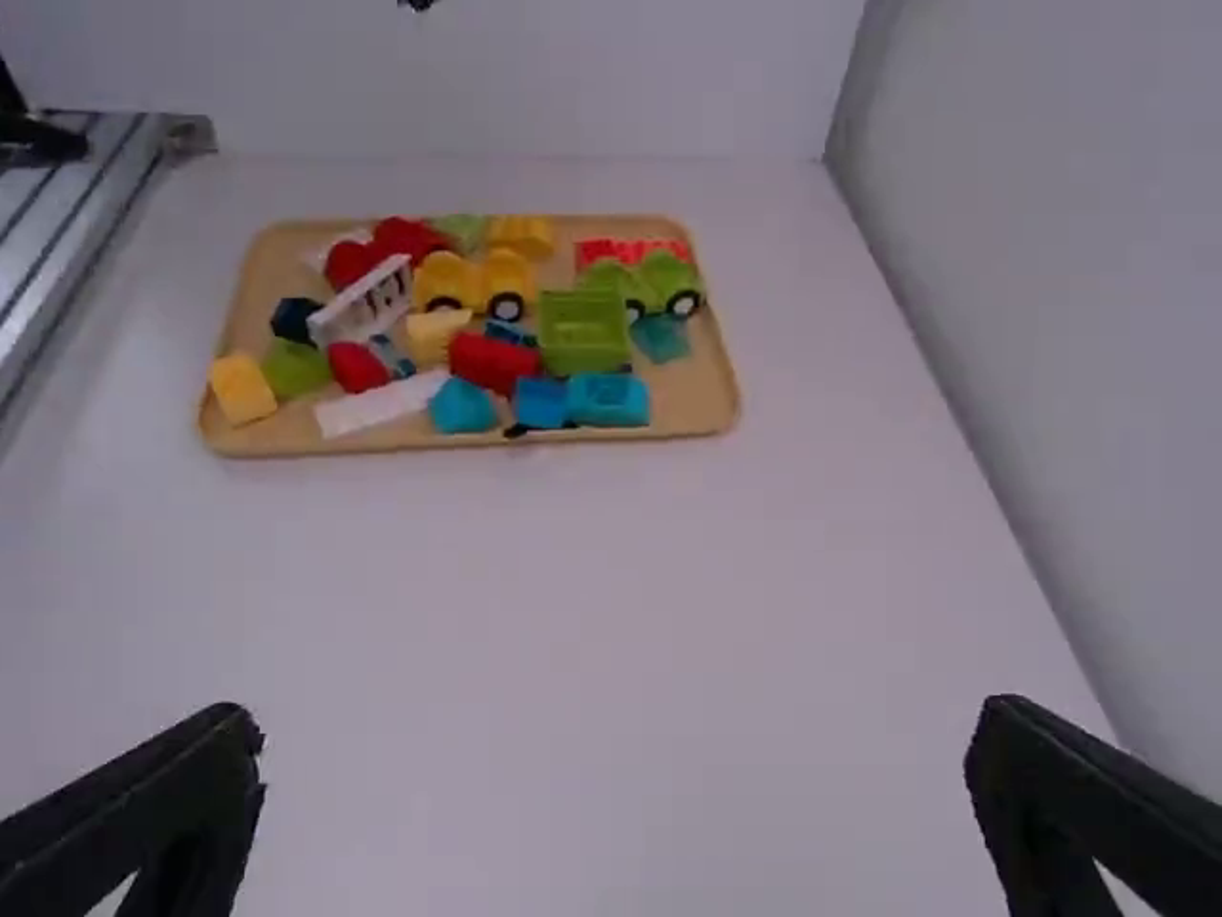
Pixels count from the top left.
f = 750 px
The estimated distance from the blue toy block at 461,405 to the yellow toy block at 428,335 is 7.2 cm.
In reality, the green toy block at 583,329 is 6.4 cm wide.
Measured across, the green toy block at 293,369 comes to 4.2 cm.
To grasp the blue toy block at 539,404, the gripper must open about 3.6 cm.
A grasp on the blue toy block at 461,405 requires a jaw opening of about 4.2 cm.
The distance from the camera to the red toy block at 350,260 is 59.2 cm.
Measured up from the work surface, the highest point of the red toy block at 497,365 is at 3.6 cm.
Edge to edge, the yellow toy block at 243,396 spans 3.3 cm.
